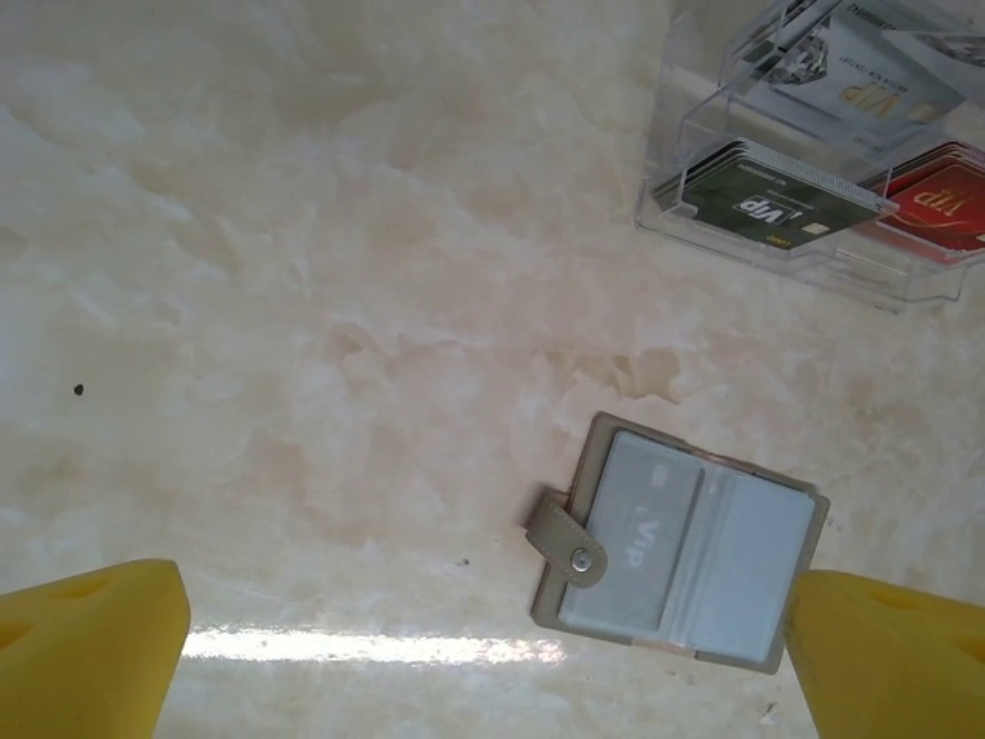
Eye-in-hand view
Is pulling the red card near (941, 200) to the left in the photo a way to move it away from the pale card near (654, 521)?
a: yes b: no
b
If the pale card near (654, 521) gets towed away from the middle of the image, which side goes last, right or left?
a: left b: right
a
Would moving the gripper right in the camera's view bring it closer to the red card near (941, 200)?
a: no b: yes
b
